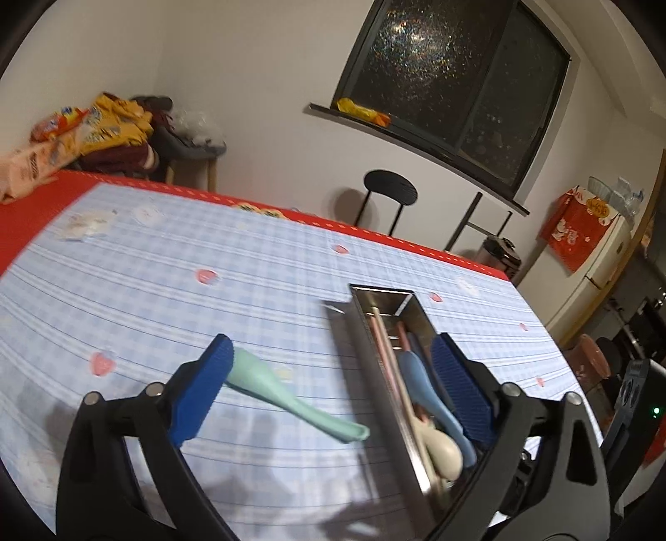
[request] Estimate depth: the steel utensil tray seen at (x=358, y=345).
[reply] About 10.3 in.
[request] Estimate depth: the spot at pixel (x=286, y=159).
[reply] About 42.6 in.
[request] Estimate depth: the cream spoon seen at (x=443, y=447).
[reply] About 6.9 in.
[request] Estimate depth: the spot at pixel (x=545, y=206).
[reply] About 54.7 in.
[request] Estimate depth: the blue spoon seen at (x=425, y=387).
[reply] About 8.6 in.
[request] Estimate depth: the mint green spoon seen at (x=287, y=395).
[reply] About 7.6 in.
